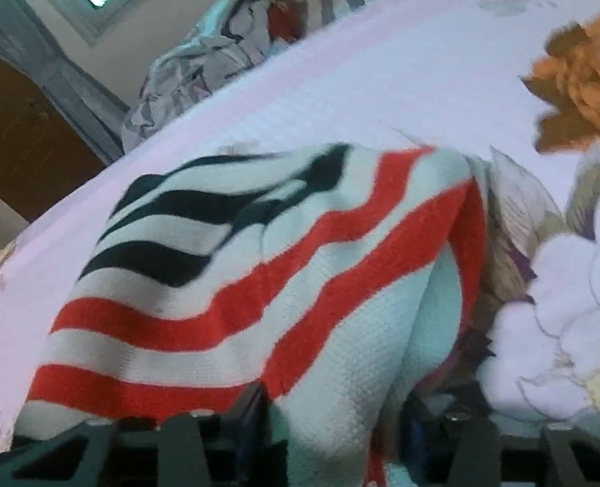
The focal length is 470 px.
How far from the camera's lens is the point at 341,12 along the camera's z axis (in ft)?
4.112

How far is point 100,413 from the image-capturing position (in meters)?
0.157

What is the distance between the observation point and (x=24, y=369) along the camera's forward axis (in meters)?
0.378

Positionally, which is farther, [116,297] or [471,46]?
[471,46]

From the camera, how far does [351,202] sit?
0.537ft

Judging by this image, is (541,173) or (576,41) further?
(576,41)

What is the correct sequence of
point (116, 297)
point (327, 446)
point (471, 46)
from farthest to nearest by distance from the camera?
point (471, 46), point (116, 297), point (327, 446)

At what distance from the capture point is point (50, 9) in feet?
5.230

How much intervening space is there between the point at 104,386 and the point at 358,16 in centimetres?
34.6

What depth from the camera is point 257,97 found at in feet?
1.247

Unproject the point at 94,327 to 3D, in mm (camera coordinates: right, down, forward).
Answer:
(-92, 35, 191)

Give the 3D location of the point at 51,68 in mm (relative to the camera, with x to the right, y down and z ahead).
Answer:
(-1042, -748, 1674)

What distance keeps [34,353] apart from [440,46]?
416mm

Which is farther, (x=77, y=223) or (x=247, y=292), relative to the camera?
(x=77, y=223)

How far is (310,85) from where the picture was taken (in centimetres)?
33.6

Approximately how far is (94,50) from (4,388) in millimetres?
1760

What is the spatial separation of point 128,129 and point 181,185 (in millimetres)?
1143

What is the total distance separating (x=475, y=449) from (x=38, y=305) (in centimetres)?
47.5

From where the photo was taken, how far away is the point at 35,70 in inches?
65.03

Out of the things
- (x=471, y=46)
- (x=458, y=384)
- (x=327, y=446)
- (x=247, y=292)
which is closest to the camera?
(x=327, y=446)

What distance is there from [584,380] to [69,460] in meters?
0.137

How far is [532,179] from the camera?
17.2 cm

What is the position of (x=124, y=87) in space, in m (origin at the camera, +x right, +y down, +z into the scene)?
(-0.761, -0.686, 1.862)
